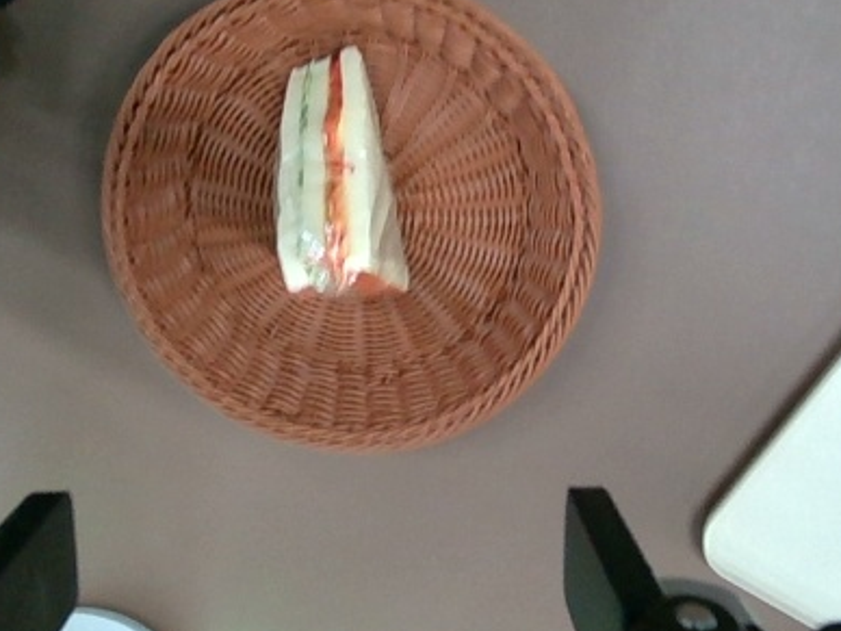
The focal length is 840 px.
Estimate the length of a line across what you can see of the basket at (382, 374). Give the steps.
Physical size: about 29.0 cm
Edge pixels: (105, 209), (599, 209)
Apparent size = 599 - 105 = 494 px
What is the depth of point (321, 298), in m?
0.542
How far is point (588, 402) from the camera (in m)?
0.576
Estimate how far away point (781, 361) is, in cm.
56.2
